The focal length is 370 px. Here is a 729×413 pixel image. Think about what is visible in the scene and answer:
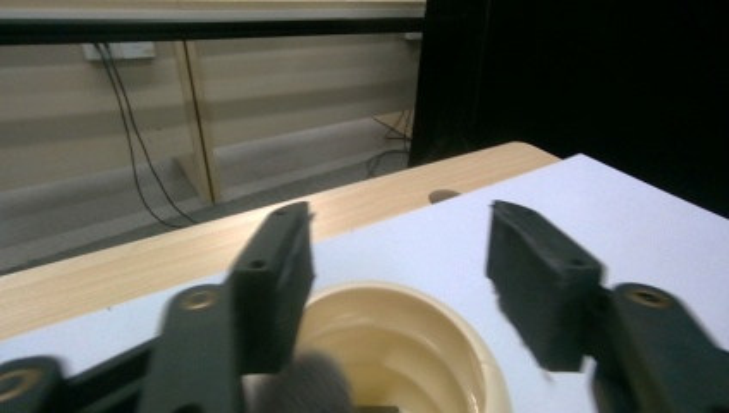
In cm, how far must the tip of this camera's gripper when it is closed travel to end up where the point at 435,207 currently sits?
29.9

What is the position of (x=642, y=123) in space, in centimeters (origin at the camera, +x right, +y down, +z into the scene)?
(71.3, -21.2, 94.4)

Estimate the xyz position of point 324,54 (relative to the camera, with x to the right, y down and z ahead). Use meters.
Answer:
(-0.155, -0.600, 1.467)

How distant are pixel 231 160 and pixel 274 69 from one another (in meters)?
0.438

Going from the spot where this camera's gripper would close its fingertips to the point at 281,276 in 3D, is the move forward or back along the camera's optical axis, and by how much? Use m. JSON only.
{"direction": "back", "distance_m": 0.039}

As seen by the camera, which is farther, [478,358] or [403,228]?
[403,228]

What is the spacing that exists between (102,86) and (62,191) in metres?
0.380

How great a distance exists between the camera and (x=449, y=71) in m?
1.331

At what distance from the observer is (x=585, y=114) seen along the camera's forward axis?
106.5cm

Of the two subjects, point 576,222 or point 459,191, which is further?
point 459,191

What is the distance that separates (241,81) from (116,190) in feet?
1.848

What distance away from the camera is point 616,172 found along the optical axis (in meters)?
0.510

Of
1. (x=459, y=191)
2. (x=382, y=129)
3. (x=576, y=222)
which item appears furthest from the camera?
(x=382, y=129)

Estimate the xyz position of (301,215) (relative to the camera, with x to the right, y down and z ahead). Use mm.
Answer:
(-16, 3, 96)

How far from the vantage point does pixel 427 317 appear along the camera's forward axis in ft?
0.539

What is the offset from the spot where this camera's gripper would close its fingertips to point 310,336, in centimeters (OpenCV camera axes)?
(-3.5, 5.2, 5.5)

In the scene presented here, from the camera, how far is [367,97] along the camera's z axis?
1700 mm

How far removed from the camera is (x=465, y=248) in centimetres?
34.8

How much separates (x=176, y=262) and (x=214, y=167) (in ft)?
3.782

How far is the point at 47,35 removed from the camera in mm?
687

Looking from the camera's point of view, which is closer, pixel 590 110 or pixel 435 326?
pixel 435 326

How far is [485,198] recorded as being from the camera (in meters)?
0.426

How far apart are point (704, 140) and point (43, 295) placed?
1192 millimetres

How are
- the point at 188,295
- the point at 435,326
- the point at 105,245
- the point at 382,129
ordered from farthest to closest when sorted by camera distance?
1. the point at 382,129
2. the point at 105,245
3. the point at 435,326
4. the point at 188,295

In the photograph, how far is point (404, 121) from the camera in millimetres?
2055

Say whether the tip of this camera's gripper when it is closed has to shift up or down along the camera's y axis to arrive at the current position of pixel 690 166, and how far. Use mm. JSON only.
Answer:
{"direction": "up", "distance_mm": 102}

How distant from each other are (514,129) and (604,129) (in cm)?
31.8
